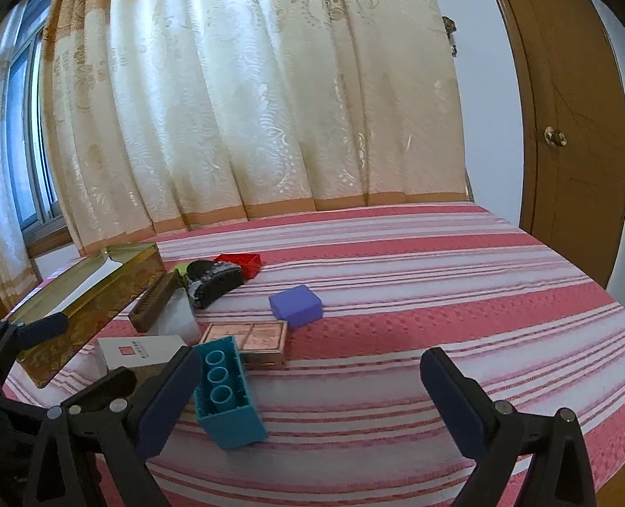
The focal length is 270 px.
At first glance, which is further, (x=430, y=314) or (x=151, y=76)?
(x=151, y=76)

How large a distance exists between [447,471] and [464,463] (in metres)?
0.012

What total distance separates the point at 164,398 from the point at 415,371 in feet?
0.539

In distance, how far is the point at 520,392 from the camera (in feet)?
0.411

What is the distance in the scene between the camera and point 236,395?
0.130 m

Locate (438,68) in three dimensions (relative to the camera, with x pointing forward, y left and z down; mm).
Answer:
(402, -255, -384)

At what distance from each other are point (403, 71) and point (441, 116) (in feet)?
0.405

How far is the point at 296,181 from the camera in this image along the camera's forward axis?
0.542 m

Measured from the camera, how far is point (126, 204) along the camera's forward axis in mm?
544

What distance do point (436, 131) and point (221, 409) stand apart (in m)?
0.586

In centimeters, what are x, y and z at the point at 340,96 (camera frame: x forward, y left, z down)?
(45.6, -5.5, -31.0)

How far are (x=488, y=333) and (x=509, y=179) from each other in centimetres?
62.7

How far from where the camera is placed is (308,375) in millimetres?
180

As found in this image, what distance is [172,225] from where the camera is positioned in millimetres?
575

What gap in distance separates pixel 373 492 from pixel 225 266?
27.5cm

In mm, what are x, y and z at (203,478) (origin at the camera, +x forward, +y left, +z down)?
(104, 64, 130)

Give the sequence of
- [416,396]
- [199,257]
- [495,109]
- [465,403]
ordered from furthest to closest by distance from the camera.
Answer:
1. [495,109]
2. [199,257]
3. [416,396]
4. [465,403]

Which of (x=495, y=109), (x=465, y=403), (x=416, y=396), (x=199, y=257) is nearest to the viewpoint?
(x=465, y=403)

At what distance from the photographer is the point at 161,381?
7.3cm

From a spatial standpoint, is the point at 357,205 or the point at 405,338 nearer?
the point at 405,338

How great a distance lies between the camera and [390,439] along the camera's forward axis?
0.404 feet

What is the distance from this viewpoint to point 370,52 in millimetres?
397

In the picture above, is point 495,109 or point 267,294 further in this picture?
point 495,109
